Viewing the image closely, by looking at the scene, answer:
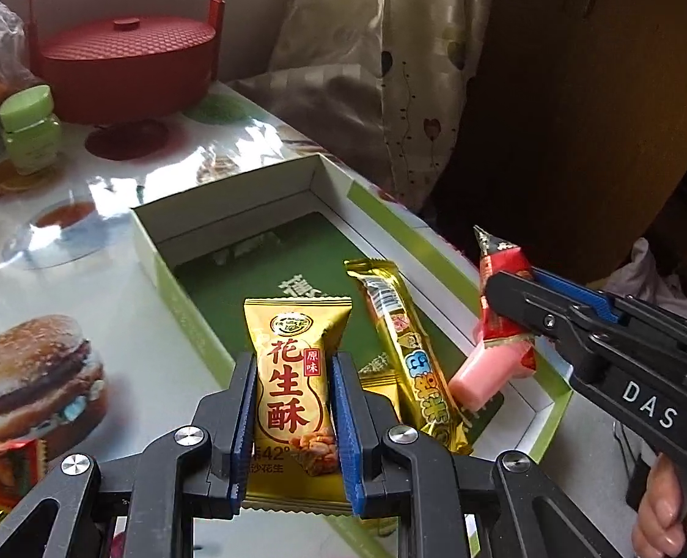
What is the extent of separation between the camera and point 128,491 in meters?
0.060

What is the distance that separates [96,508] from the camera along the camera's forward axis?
0.054 m

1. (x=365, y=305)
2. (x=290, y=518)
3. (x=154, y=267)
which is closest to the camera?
(x=290, y=518)

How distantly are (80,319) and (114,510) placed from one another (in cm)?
15.0

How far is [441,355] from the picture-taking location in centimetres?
22.4

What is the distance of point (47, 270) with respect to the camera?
0.180 m

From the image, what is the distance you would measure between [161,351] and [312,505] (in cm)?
12.5

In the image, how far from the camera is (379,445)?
0.078 metres

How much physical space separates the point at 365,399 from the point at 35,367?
0.171 metres

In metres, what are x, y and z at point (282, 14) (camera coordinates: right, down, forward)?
(-0.099, -0.503, 0.580)

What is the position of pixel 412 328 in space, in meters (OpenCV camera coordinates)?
(0.038, 0.027, 0.202)

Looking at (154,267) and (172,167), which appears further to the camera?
(172,167)

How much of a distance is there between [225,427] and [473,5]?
2.249 ft

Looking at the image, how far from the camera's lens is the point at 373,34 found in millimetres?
548

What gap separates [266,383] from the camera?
4.13 inches

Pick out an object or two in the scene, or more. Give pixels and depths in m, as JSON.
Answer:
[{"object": "box", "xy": [233, 207], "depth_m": 0.241}]

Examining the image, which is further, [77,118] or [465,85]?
[465,85]

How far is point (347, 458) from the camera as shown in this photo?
81 millimetres
